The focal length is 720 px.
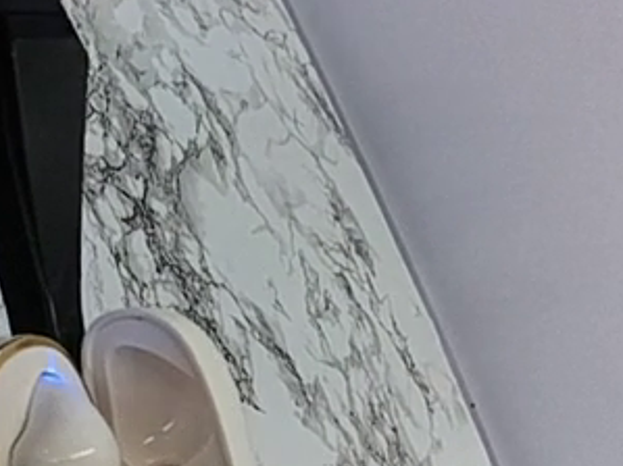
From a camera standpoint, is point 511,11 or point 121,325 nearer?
point 121,325

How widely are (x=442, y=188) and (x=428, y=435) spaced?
0.852 feet

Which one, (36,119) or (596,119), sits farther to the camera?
(596,119)

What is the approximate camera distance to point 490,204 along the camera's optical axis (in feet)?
2.355

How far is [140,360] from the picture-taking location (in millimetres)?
101

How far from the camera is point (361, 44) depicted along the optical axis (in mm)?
790

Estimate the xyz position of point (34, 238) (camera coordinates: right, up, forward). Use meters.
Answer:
(-0.041, -0.001, 0.101)

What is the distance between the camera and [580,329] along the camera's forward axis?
66.9 centimetres

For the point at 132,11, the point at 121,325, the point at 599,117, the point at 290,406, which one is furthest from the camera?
the point at 599,117

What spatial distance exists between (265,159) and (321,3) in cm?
27.5

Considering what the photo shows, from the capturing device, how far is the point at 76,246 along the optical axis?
108 millimetres

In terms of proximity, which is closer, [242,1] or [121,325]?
[121,325]

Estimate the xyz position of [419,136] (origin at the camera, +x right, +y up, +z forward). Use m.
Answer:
(0.116, 0.103, 0.758)

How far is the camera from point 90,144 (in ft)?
1.610

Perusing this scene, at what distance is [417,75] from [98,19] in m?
0.351

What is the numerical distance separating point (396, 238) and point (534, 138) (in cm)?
18.2

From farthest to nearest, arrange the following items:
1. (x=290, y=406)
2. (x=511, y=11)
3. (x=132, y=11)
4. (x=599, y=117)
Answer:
1. (x=511, y=11)
2. (x=599, y=117)
3. (x=132, y=11)
4. (x=290, y=406)

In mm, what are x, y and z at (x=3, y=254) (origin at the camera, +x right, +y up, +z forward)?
(-47, -4, 104)

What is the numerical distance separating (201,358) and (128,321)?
0.038 ft

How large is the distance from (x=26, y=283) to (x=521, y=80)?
0.657 m

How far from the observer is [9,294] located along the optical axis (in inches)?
4.10

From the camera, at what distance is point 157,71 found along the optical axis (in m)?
0.580

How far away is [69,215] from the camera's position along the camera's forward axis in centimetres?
10.8
